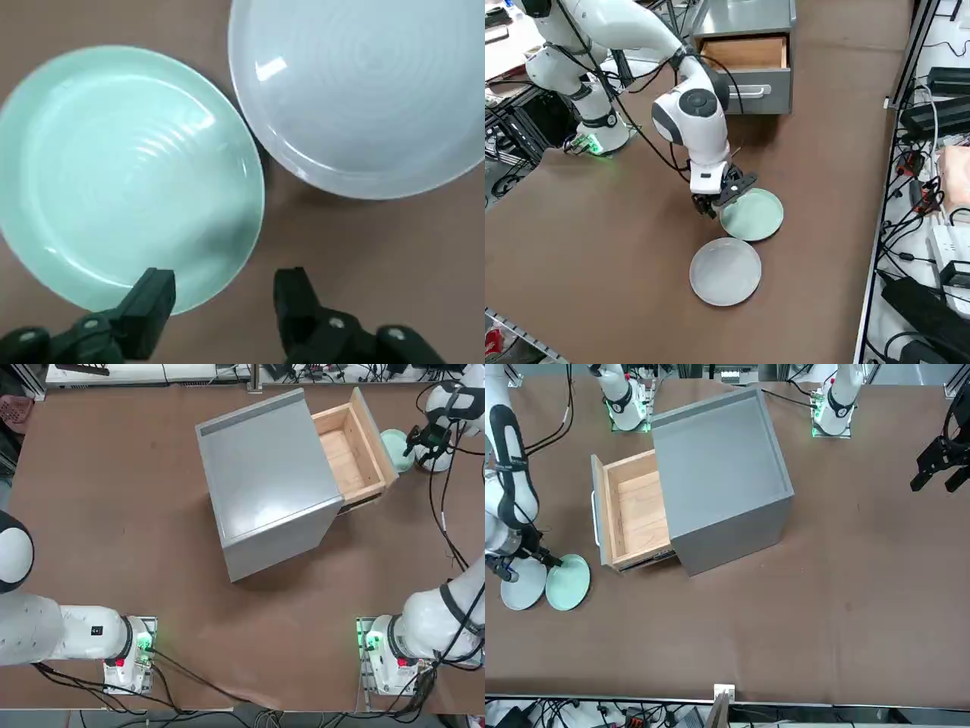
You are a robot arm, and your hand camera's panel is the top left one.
Q1. How far would I have to move to get from the mint plate located at 129,175 to the gray-white plate located at 364,84 in a straight line? [centimeters]
A1. 17.4

Q2. Please determine how far apart the point at 16,52 and the point at 416,279 are. [centimeters]
A2. 32.8

Q3. The point at 239,185 is how far from the camera? [centimeters]
A3. 21.0

Q4. does the gray-white plate located at 364,84 exceed 10 centimetres in distance from the camera
True or false?
A4. True.

Q5. Please report the distance between the lens and the mint plate located at 129,175. [centimeters]
A5. 21.1

